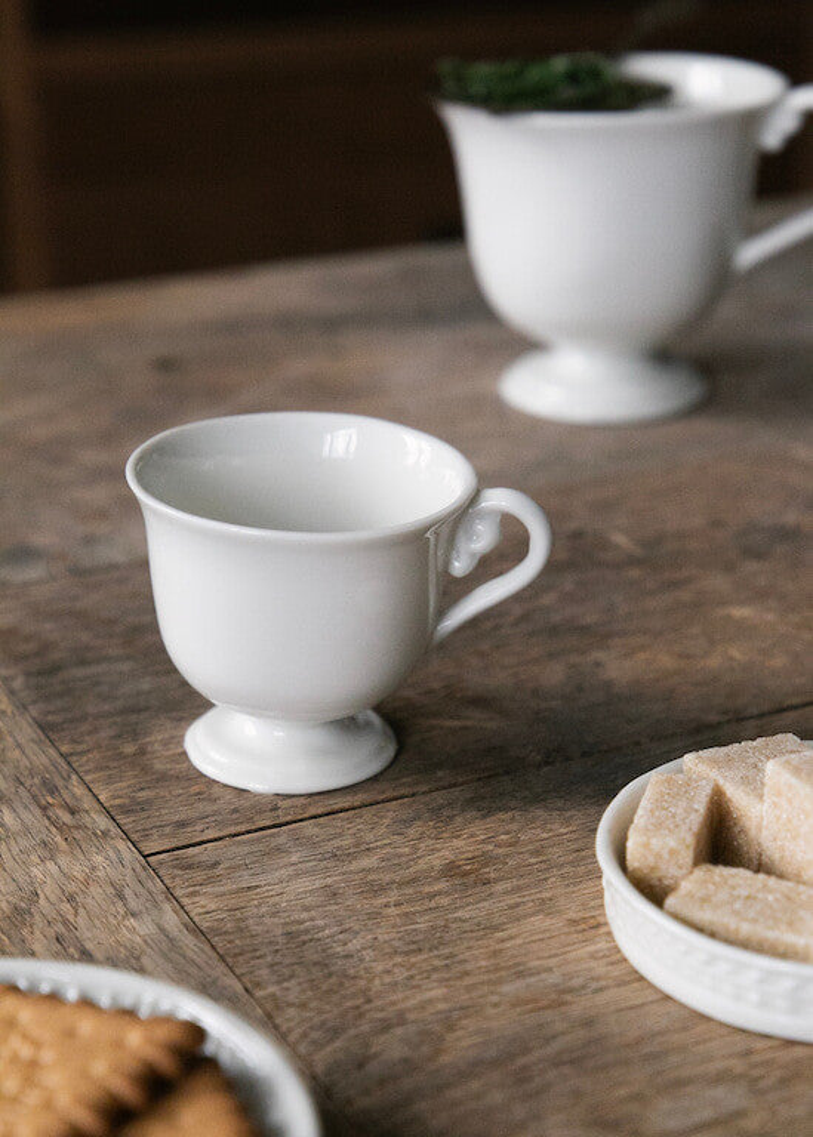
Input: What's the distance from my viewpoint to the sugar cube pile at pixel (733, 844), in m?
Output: 0.501
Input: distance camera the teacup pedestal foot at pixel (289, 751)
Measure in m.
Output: 0.566
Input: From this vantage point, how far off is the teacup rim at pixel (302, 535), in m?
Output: 0.522
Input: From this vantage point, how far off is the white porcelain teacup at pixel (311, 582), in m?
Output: 0.527
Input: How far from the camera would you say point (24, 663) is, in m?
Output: 0.634
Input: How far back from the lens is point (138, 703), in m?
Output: 0.609
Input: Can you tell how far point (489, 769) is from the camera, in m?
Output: 0.575
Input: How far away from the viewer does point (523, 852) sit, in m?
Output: 0.536
